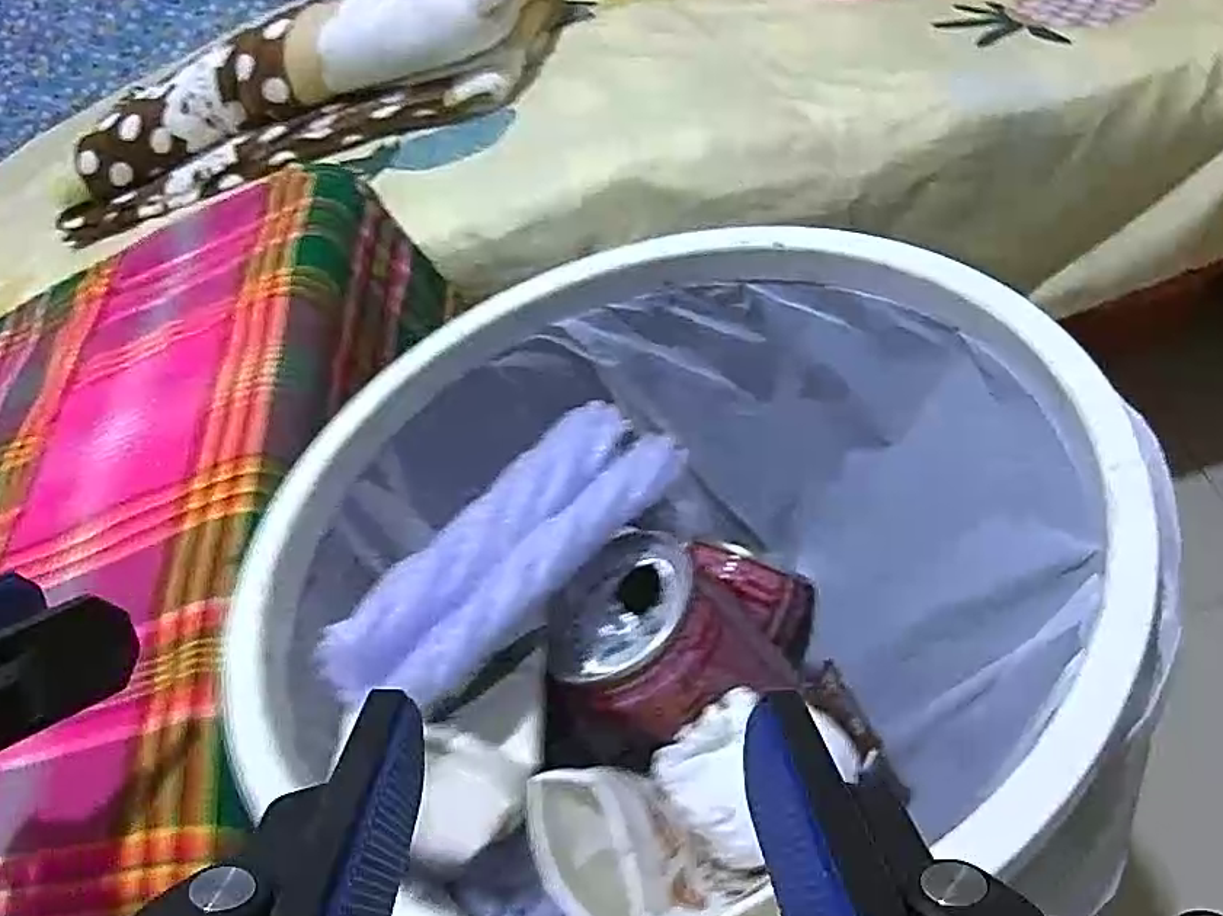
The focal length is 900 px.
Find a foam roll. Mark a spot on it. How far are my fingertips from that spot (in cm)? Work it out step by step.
Where the fingertips would meet: at (575, 745), depth ~ 12.9 cm
Foam roll: at (502, 550), depth ~ 22.8 cm
Forward = object depth - fingertip depth = 22.8 - 12.9 = 9.9 cm
Right of the fingertips ~ -1.8 cm
Down from the fingertips ~ -2.3 cm
Straight-line distance = sqrt(forward**2 + right**2 + down**2) = sqrt(9.9**2 + (-1.8)**2 + (-2.3)**2) = 10.3 cm
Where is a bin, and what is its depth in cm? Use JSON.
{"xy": [1127, 463], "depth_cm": 18.0}
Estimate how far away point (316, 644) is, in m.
0.249
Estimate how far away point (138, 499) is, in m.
0.307
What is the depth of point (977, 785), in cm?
20.8
